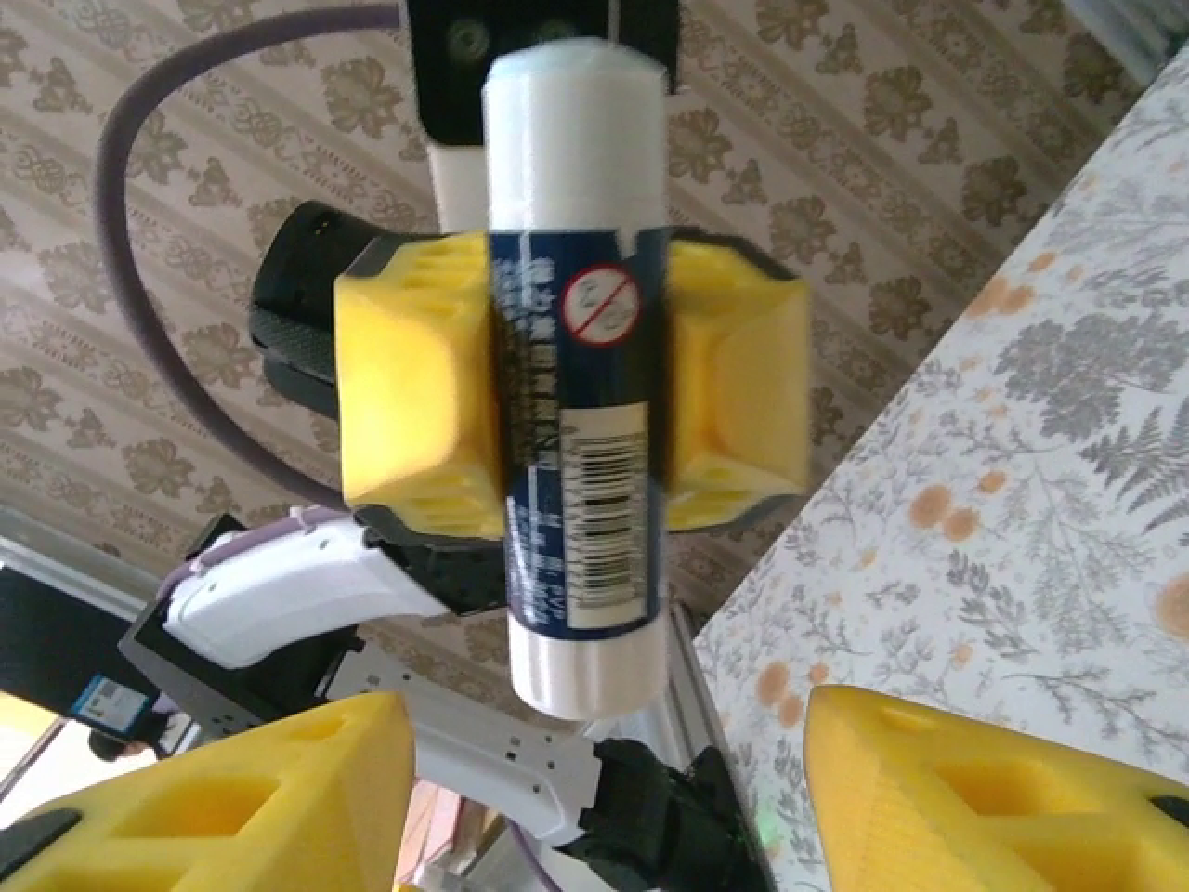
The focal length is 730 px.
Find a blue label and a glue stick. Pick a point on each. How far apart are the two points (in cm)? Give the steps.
Blue label: pixel (580, 307), depth ≈ 9.0 cm
Glue stick: pixel (571, 106), depth ≈ 8.5 cm
Gap across the image ≈ 2.3 cm
Depth gap = 9.0 − 8.5 = 0.5 cm
Straight-line distance = √(gap across the image² + depth gap²) = √(2.3² + 0.5²) = 2.4 cm
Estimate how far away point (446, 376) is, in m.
0.09
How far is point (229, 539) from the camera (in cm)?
41.0
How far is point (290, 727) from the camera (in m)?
0.08
